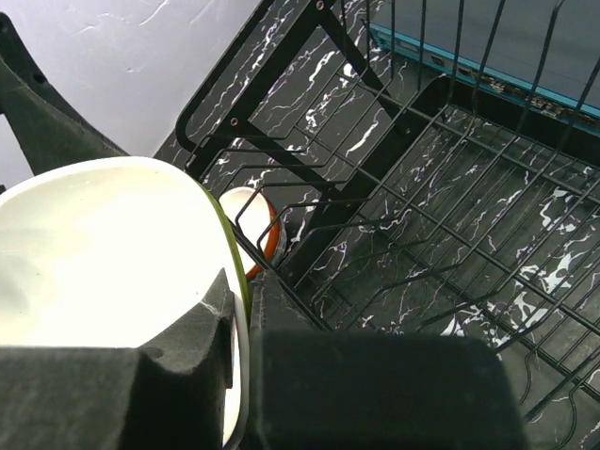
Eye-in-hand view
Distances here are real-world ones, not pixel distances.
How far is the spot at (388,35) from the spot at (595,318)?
~363 millimeters

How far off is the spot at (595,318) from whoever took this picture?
~344 millimeters

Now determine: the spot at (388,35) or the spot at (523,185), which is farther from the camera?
The spot at (388,35)

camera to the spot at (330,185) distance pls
~387 millimeters

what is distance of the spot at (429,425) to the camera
~31 millimeters

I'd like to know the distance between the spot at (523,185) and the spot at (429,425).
~428 millimeters

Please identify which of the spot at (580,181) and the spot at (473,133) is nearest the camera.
The spot at (580,181)

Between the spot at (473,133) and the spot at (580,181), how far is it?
~110 millimeters

